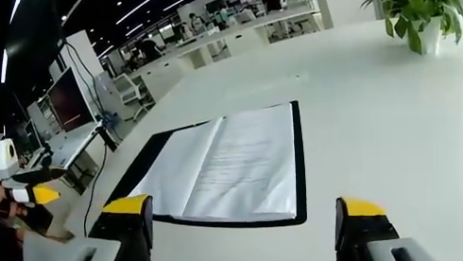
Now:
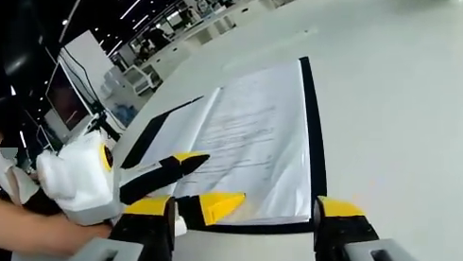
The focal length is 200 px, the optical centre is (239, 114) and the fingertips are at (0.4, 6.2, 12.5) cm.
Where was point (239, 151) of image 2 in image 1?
[242, 171]
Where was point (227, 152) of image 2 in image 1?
[232, 170]
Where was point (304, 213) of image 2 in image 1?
[292, 211]
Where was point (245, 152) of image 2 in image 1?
[247, 172]
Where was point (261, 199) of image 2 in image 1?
[260, 201]
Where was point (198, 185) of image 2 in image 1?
[211, 193]
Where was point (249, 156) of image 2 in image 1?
[251, 175]
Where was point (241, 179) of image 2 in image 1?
[245, 190]
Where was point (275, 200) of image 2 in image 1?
[271, 202]
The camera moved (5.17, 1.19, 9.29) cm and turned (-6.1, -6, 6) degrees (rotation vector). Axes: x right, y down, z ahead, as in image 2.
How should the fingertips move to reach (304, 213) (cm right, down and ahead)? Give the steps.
In image 1: (292, 211)
Lens distortion: too large to triangulate
Depth by eye ≈ 14.7 cm
Right of the camera ≈ 5.5 cm
Down from the camera ≈ 8.4 cm
From the fingertips = (right, down, depth) − fingertips = (5.5, 8.4, 14.7) − (0.4, 6.2, 12.5) = (5.1, 2.2, 2.2) cm
Between the fingers? no
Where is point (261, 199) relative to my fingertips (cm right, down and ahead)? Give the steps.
In image 1: (260, 201)
Lens distortion: too large to triangulate
Depth by eye ≈ 17.7 cm
Right of the camera ≈ 2.1 cm
Down from the camera ≈ 8.1 cm
From the fingertips = (right, down, depth) − fingertips = (2.1, 8.1, 17.7) − (0.4, 6.2, 12.5) = (1.7, 1.9, 5.2) cm
Between the fingers? no
